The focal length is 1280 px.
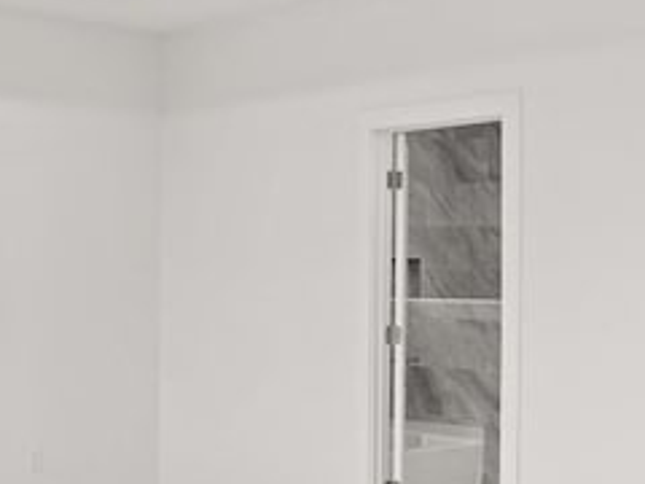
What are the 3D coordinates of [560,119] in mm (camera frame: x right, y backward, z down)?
(922, -5185, -478)

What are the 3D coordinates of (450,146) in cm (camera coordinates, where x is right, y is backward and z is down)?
(86, -892, -65)

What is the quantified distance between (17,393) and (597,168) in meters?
3.01

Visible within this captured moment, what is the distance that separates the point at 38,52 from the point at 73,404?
5.95ft

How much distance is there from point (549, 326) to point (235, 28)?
2.41 meters

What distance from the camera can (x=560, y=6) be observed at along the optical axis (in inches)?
205

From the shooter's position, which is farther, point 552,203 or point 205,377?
point 205,377

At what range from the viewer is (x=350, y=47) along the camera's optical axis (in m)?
6.00

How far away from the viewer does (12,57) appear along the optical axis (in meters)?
6.28

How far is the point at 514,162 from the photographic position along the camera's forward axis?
17.4 ft

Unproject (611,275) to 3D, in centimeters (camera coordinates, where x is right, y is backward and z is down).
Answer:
(108, -500, 13)

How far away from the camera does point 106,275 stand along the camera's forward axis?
6679 mm

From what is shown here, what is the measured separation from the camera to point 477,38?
5483mm

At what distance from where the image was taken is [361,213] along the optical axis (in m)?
5.93

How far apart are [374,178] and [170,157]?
1.50 metres

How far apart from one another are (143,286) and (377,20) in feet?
6.55

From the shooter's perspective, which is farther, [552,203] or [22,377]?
[22,377]

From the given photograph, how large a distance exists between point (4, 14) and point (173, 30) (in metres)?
0.98

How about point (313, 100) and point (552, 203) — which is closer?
point (552, 203)

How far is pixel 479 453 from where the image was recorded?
25.0 feet

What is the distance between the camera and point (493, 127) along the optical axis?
29.0 feet
